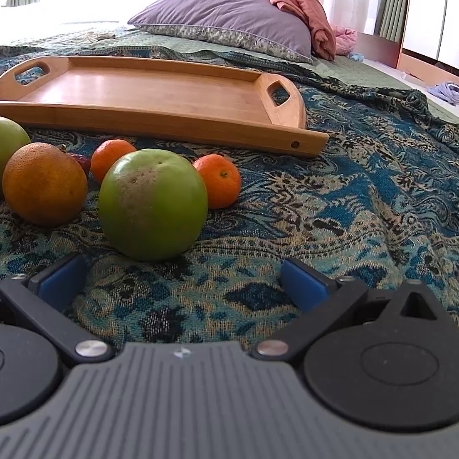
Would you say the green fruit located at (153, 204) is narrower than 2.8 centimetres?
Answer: nope
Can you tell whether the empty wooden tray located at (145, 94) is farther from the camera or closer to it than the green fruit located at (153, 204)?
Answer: farther
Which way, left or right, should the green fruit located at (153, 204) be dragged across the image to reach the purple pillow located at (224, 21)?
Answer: right
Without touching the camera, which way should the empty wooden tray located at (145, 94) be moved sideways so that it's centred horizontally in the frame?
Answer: right
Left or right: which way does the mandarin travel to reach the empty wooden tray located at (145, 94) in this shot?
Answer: left
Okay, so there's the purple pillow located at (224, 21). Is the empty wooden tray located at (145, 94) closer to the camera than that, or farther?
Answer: closer
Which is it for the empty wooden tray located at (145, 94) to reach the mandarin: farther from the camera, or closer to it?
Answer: closer
